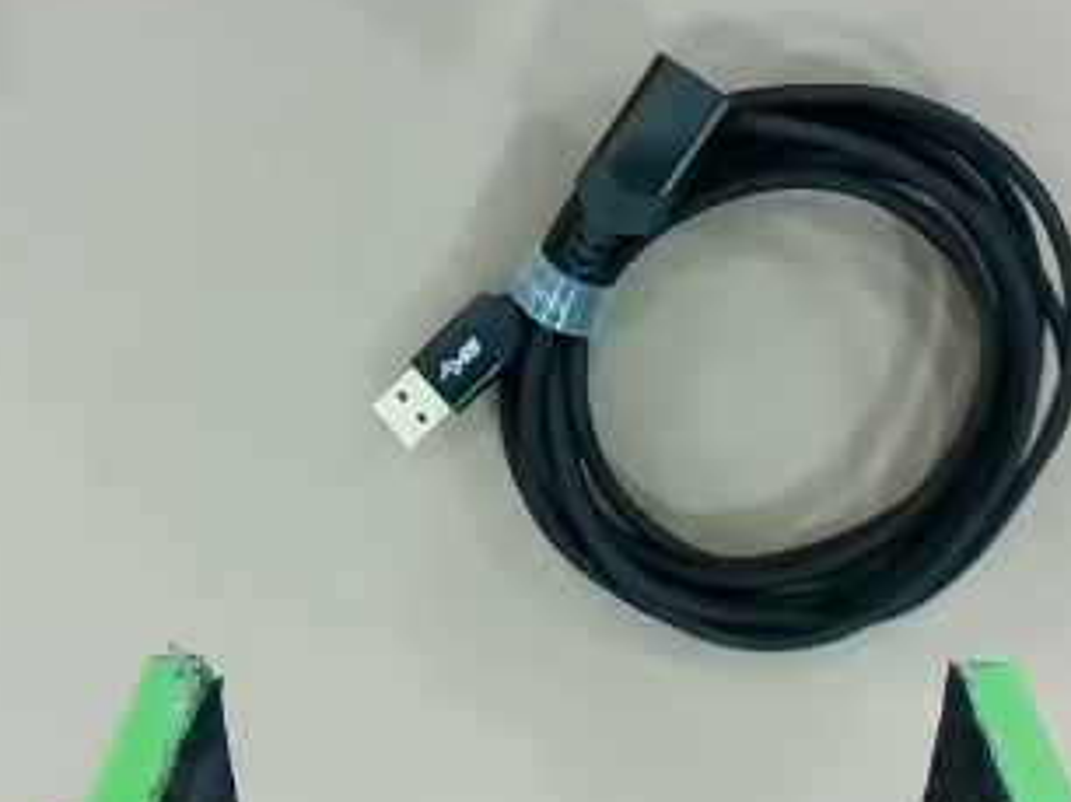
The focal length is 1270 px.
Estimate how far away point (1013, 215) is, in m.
0.246
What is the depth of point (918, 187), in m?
0.240
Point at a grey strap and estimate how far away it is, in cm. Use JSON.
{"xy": [558, 302], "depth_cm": 23.9}
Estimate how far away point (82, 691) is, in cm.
28.1
